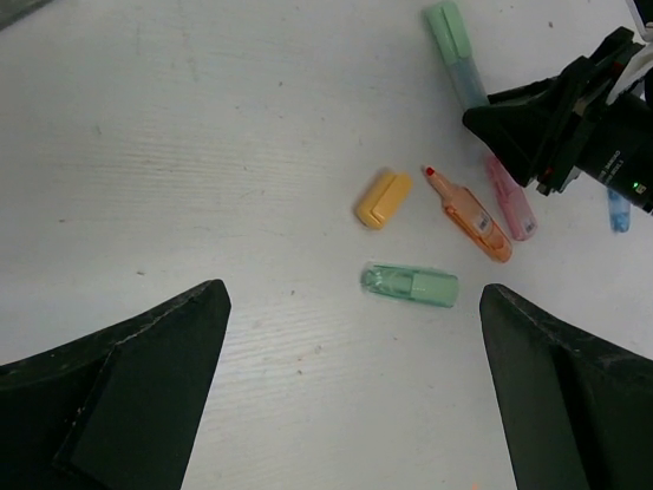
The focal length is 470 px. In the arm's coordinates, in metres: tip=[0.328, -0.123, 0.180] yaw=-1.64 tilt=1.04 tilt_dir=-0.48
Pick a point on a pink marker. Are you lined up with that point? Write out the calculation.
Pink marker: at (513, 201)
Going straight down, the gripper lands at: (213, 272)
Error right in the picture: about 0.253 m
Error up in the picture: about 0.058 m
Picture right, in the arm's axes = (cos(yaw), sin(yaw)) = (cos(-1.64), sin(-1.64)) = (-0.069, -0.998)
Picture up, in the arm's axes = (-sin(yaw), cos(yaw)) = (0.998, -0.069)
Move = error right * picture right + error up * picture up = 0.253 * (-0.069, -0.998) + 0.058 * (0.998, -0.069) = (0.040, -0.256) m
New position = tip + move = (0.328, -0.123) + (0.040, -0.256) = (0.368, -0.379) m
Length of the move = sqrt(0.040^2 + (-0.256)^2) = 0.259 m
Lined up (within 0.02 m)? 0.259 >= 0.02, so no
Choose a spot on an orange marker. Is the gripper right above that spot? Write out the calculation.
Orange marker: at (463, 207)
Going straight down, the gripper lands at: (213, 272)
Error right in the picture: about 0.193 m
Error up in the picture: about 0.049 m
Picture right, in the arm's axes = (cos(yaw), sin(yaw)) = (cos(-1.64), sin(-1.64)) = (-0.069, -0.998)
Picture up, in the arm's axes = (-sin(yaw), cos(yaw)) = (0.998, -0.069)
Move = error right * picture right + error up * picture up = 0.193 * (-0.069, -0.998) + 0.049 * (0.998, -0.069) = (0.036, -0.196) m
New position = tip + move = (0.328, -0.123) + (0.036, -0.196) = (0.364, -0.319) m
Length of the move = sqrt(0.036^2 + (-0.196)^2) = 0.199 m
Lined up (within 0.02 m)? 0.199 >= 0.02, so no
